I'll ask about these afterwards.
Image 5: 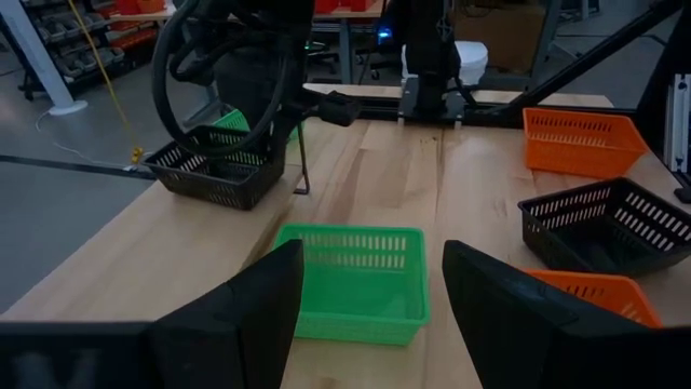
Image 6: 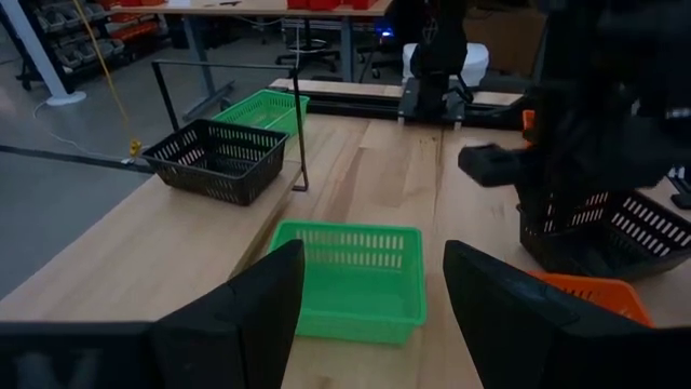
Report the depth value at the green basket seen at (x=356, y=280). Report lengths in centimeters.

38.5 cm

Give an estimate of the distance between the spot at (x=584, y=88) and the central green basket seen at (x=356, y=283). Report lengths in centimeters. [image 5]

330.4 cm

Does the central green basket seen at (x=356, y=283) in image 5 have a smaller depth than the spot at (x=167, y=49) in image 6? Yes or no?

yes

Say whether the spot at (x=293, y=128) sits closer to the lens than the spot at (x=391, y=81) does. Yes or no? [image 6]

yes

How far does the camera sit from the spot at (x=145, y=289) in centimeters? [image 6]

32.8 cm

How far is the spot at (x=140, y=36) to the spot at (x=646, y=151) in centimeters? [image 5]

458.3 cm

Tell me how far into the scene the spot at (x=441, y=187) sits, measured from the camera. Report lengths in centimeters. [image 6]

51.8 cm

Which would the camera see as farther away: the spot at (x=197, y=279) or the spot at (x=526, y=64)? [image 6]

the spot at (x=526, y=64)

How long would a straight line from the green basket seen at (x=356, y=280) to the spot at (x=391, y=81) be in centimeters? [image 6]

304.1 cm

